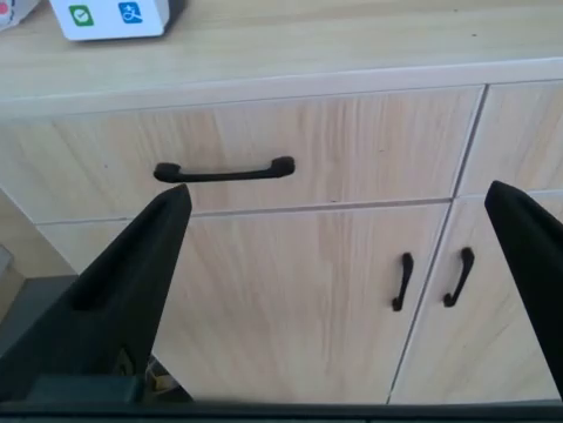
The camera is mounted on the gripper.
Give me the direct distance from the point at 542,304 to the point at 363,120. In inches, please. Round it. 11 inches
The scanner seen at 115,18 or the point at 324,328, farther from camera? the point at 324,328
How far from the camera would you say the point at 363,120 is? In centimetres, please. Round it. 34 centimetres
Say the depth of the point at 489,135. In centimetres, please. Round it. 35 centimetres
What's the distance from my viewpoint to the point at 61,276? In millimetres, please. 1365 millimetres
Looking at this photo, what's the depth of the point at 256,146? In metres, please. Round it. 0.36 metres
